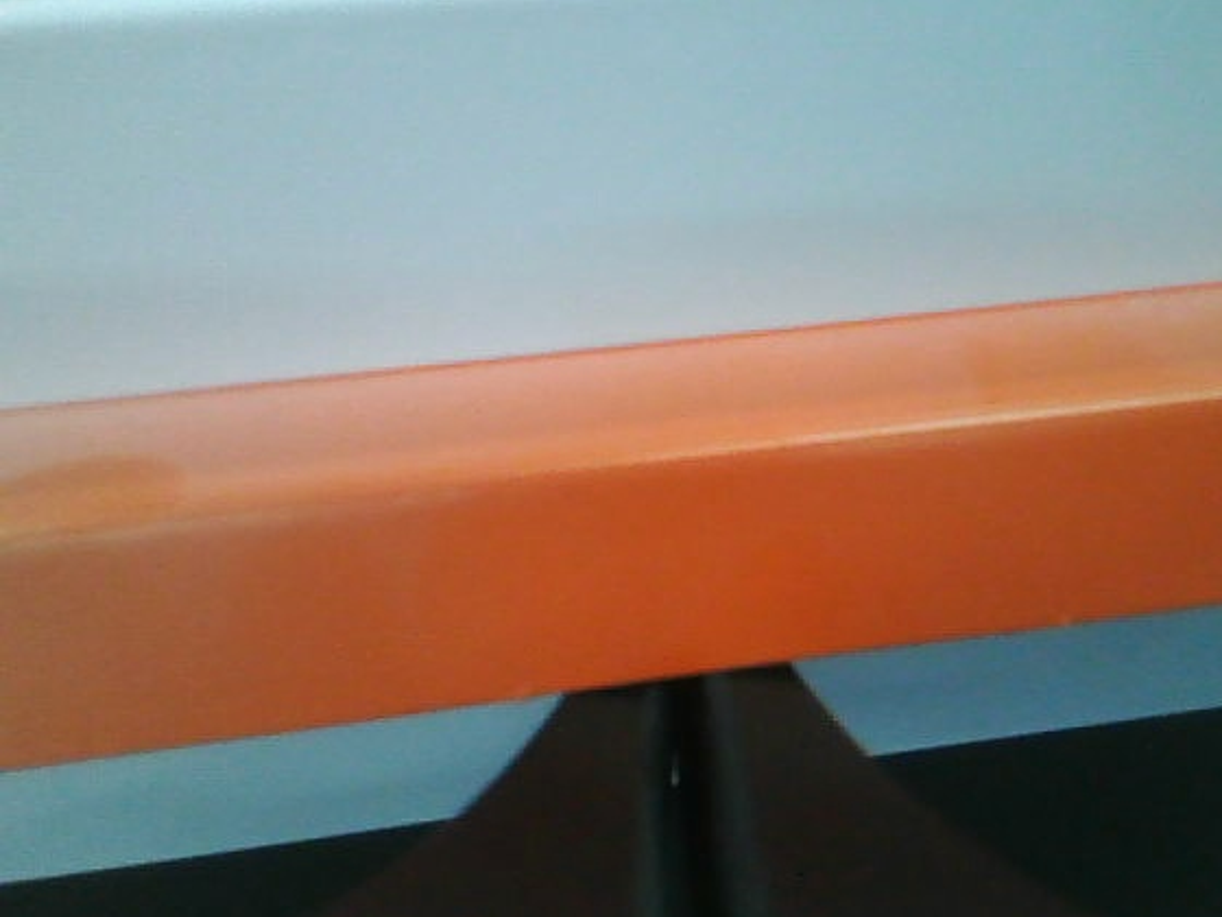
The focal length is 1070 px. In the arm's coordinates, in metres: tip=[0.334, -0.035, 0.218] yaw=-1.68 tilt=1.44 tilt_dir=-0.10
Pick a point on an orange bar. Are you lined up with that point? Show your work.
Orange bar: at (699, 549)
Going straight down, the gripper lands at: (676, 636)
Offset right in the picture ≈ 0.002 m
Offset up in the picture ≈ -0.022 m (as if seen from straight overhead; perspective puts the point's pixel above the landing spot)
Picture right, in the arm's axes = (cos(yaw), sin(yaw)) = (cos(-1.68), sin(-1.68)) = (-0.109, -0.994)
Picture up, in the arm's axes = (-sin(yaw), cos(yaw)) = (0.994, -0.109)
Move = offset right × picture right + offset up × picture up = 0.002 × (-0.109, -0.994) + (-0.022) × (0.994, -0.109) = (-0.022, 0.000) m
Goal = tip + move = (0.334, -0.035) + (-0.022, 0.000) = (0.312, -0.035) m
Length of the move = √((-0.022)² + 0.000²) = 0.022 m
Lined up (within 0.02 m)? 0.022 ≥ 0.02, so no
